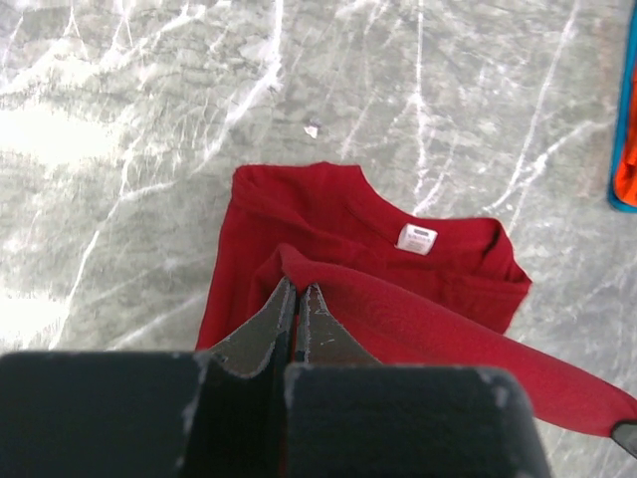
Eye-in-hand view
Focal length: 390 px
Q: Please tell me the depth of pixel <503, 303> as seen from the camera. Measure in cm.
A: 33.1 centimeters.
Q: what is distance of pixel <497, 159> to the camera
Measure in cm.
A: 33.0 centimeters.
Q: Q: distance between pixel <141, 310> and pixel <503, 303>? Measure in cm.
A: 28.2 centimeters.
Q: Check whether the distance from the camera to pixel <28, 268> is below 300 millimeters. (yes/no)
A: Yes.
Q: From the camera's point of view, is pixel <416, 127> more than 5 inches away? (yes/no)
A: Yes.
